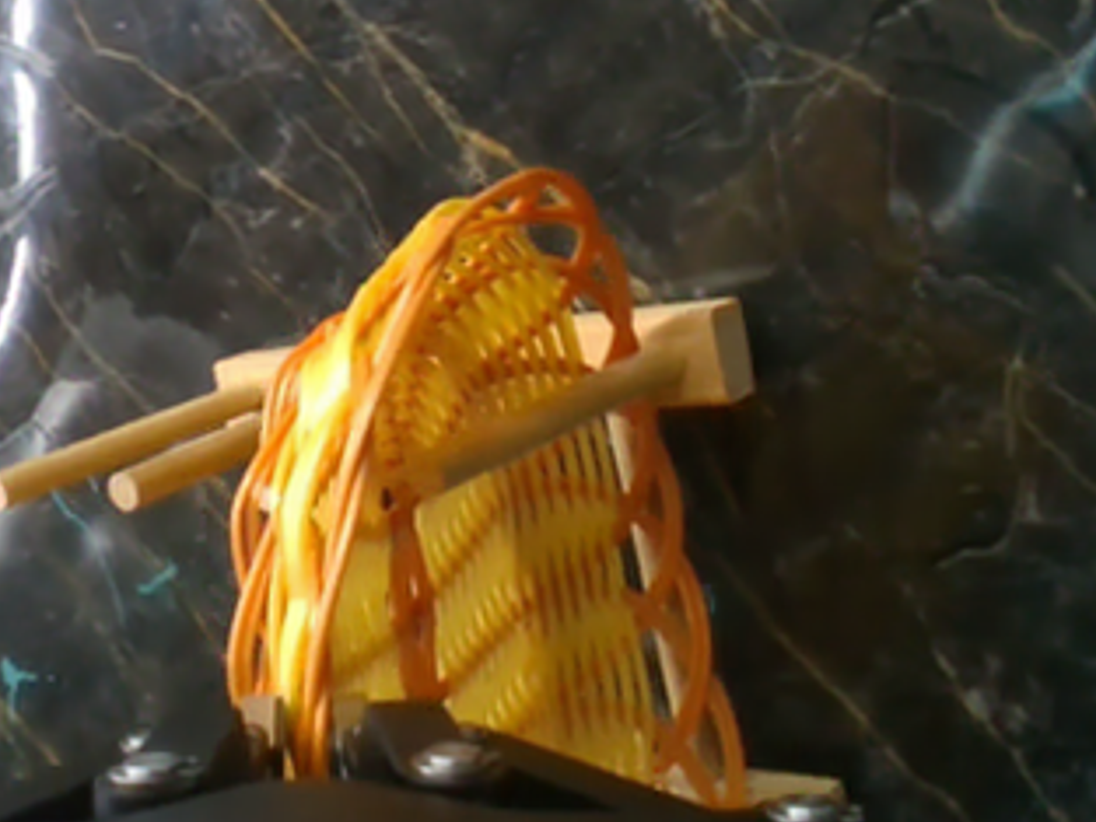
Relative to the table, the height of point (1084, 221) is 0 cm.
